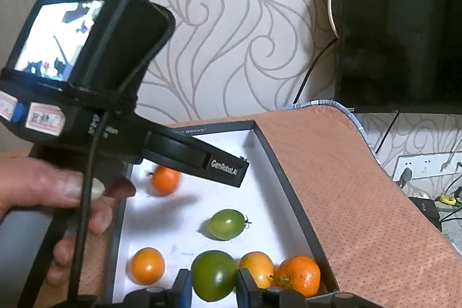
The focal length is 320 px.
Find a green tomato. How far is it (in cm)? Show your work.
Location: (214, 270)
Edges: (213, 250), (213, 301)
Size in pixels = 301 - 250 = 51 px
Physical size ≈ 2.4 cm
Distance from the camera = focal length × physical size / size in pixels = 320 × 2.4 / 51 = 15.1 cm
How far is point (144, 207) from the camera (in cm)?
36.2
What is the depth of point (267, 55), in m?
0.60
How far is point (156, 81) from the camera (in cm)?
60.9
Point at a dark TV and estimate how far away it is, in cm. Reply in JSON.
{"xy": [444, 20], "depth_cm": 48.0}
